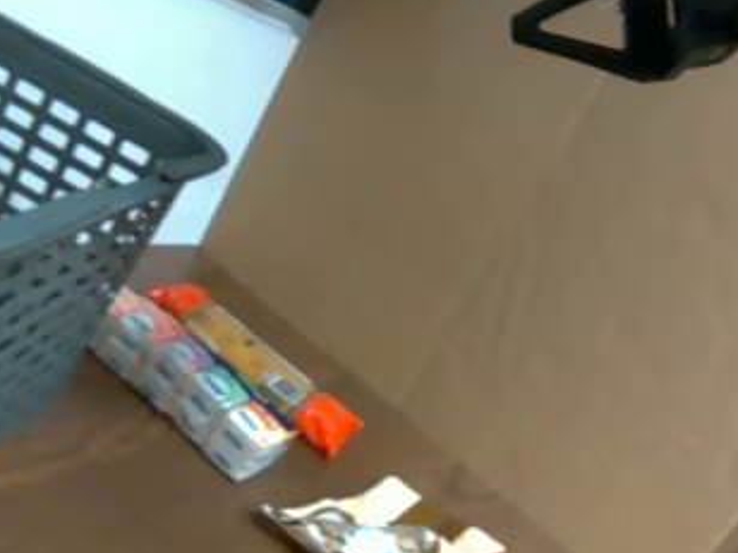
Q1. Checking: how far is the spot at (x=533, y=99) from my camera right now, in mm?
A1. Looks like 986 mm.

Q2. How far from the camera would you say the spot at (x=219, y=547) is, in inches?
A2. 25.3 in or so.

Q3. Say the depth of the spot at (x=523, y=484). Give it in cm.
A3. It's roughly 100.2 cm from the lens.

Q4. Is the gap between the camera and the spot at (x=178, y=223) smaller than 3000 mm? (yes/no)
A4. yes

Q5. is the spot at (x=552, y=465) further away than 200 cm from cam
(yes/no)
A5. no

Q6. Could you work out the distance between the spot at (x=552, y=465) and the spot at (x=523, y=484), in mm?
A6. approx 47 mm

